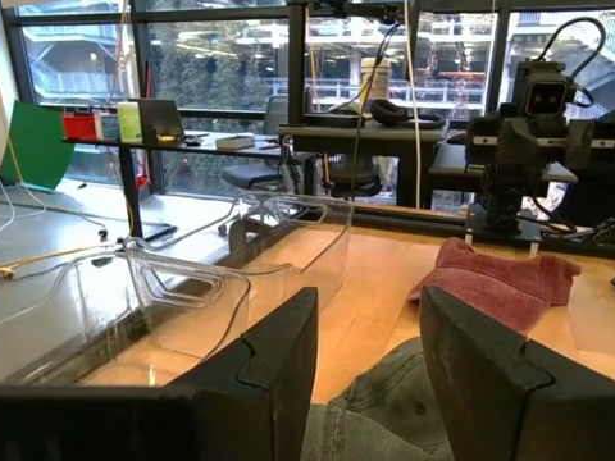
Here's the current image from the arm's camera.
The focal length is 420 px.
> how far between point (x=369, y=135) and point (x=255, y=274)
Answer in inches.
approximately 33in
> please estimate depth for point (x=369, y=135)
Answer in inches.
approximately 44in
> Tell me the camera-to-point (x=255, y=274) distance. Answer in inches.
approximately 14in
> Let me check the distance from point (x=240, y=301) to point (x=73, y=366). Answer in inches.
approximately 7in
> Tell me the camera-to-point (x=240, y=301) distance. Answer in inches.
approximately 13in
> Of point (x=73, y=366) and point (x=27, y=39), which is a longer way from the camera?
point (x=27, y=39)
